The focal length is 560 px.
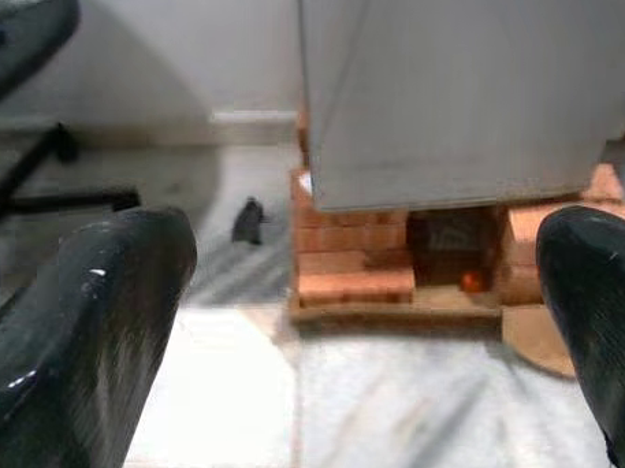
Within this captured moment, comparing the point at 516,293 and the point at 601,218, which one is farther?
the point at 516,293

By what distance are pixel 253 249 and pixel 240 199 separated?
0.500 feet

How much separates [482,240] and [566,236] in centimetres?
99.4

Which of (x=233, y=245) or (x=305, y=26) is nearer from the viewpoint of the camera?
(x=305, y=26)

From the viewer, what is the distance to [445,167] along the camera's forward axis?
82.3 centimetres

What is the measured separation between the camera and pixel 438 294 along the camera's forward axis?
101.1 cm

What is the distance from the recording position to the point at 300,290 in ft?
3.160

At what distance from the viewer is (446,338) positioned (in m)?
0.950

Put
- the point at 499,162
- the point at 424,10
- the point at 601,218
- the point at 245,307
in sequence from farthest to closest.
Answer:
the point at 245,307 → the point at 499,162 → the point at 424,10 → the point at 601,218

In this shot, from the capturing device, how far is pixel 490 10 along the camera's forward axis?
2.122 feet

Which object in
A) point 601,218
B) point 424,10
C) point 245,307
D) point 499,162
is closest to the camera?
point 601,218

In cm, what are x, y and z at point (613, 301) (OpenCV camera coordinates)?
(4.2, 0.9, 7.7)

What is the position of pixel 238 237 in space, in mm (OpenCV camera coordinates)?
(-151, 6, 1145)

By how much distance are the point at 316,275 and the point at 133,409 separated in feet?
2.952

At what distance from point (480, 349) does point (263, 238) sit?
470 mm

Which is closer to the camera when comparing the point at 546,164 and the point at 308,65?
the point at 308,65

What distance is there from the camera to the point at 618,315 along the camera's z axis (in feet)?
0.247

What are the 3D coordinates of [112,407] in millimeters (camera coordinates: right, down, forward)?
(-26, 22, 73)

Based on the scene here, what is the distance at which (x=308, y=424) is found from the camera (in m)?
0.871

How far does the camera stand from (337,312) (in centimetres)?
95.6

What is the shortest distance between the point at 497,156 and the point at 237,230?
0.561m

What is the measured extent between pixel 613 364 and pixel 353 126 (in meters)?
0.708

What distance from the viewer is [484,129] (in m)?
0.778
